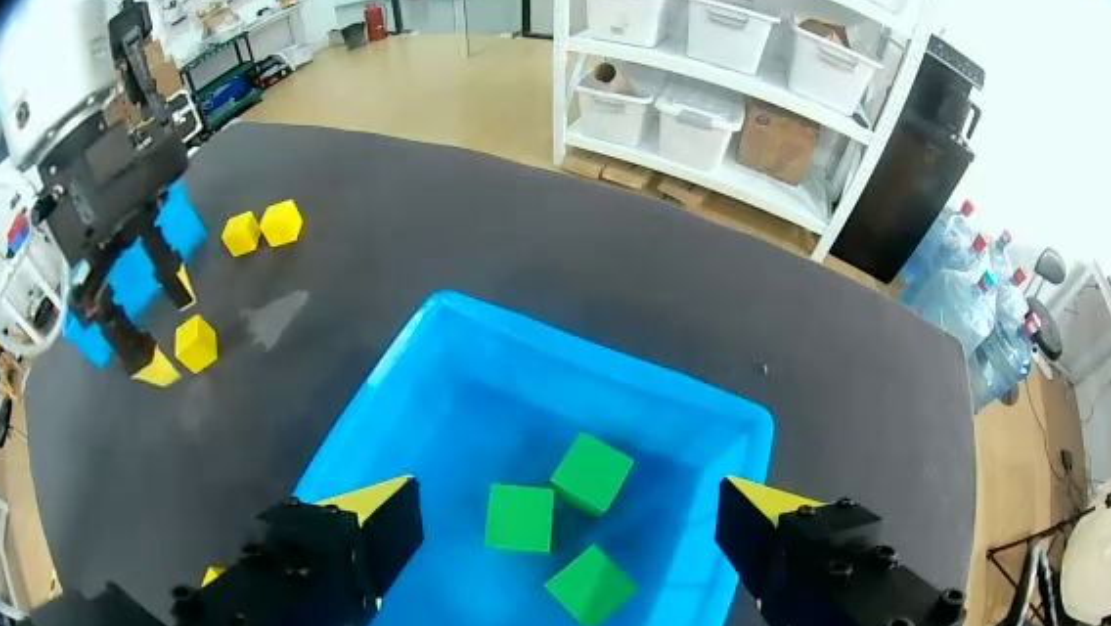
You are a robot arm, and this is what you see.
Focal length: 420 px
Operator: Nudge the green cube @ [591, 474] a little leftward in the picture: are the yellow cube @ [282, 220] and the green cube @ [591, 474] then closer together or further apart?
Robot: closer together
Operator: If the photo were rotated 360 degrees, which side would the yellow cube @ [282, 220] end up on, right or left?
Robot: left
